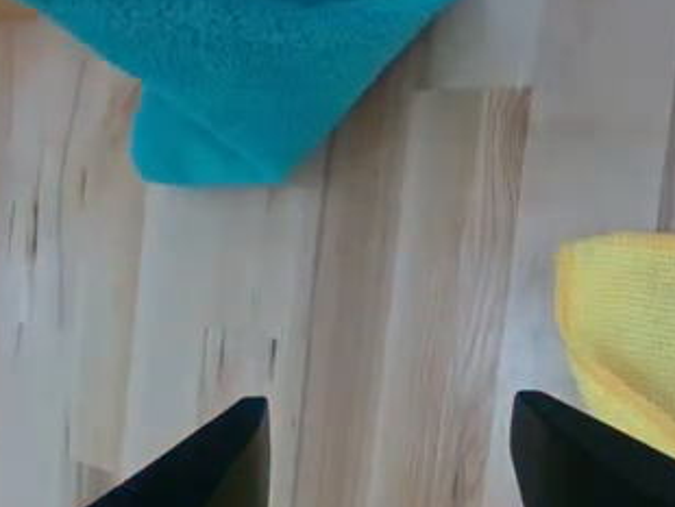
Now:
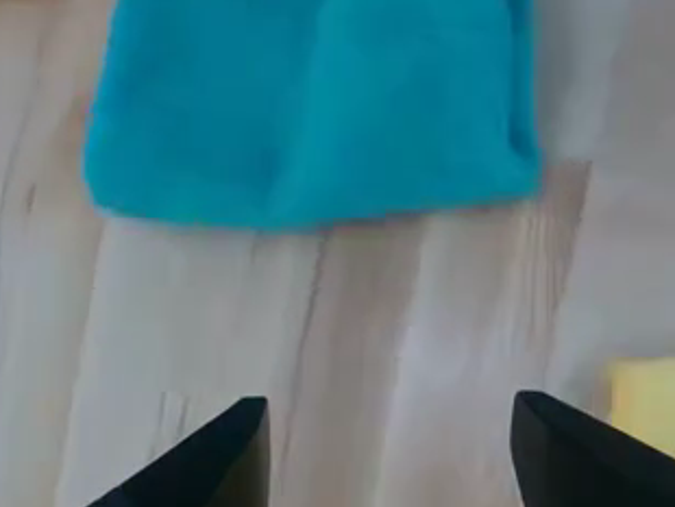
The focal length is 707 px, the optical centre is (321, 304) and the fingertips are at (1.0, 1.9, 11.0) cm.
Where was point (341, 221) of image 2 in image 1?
[336, 159]
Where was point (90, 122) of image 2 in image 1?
[134, 113]
